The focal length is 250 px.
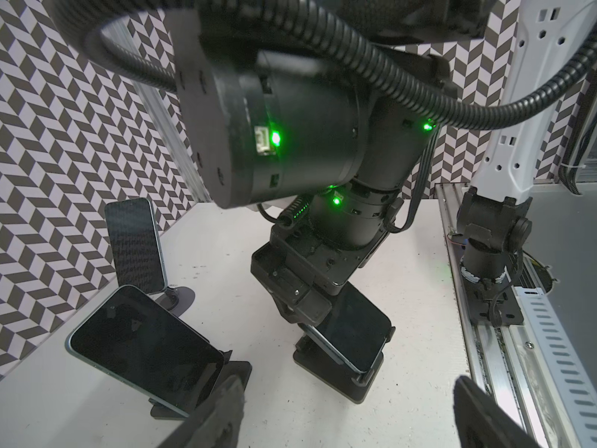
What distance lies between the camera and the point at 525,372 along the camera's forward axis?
0.25 m

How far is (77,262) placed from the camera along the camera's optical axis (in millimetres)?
592

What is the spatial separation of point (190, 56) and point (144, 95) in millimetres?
766

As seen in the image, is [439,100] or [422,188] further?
[422,188]

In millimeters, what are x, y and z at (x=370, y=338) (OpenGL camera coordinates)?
(80, -118, -258)

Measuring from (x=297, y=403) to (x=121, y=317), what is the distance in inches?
8.37

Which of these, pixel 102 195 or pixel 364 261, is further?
pixel 102 195

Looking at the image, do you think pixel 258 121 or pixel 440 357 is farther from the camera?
pixel 440 357

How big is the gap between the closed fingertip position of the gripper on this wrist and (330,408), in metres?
0.25

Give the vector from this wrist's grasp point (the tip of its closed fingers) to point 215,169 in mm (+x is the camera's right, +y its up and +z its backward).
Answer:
(-45, 76, -12)

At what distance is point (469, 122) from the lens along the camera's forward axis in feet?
0.33

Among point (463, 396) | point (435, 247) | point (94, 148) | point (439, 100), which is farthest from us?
point (94, 148)

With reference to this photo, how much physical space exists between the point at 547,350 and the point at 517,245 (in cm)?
13.3

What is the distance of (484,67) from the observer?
1.573ft

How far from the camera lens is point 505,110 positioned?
0.325 ft

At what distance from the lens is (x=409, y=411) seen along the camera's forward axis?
26.1cm

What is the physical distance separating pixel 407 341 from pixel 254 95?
0.35 m

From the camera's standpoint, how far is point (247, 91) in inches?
3.34

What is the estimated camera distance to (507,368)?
26.7 centimetres

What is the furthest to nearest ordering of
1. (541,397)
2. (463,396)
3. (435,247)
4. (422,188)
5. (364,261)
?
1. (435,247)
2. (541,397)
3. (364,261)
4. (422,188)
5. (463,396)

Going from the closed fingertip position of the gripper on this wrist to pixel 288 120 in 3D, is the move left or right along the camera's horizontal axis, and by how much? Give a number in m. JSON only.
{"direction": "left", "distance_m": 0.018}

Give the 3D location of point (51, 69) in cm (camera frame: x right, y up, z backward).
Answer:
(-44.9, 26.4, -58.2)

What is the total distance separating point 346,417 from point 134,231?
0.41 meters

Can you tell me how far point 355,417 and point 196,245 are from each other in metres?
0.51

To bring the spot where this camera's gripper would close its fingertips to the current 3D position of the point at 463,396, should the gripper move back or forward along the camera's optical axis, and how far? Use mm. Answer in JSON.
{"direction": "back", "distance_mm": 18}

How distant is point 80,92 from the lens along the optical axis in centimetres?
62.0

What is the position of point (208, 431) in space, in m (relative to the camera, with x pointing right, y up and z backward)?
(-0.024, -0.053, -0.069)
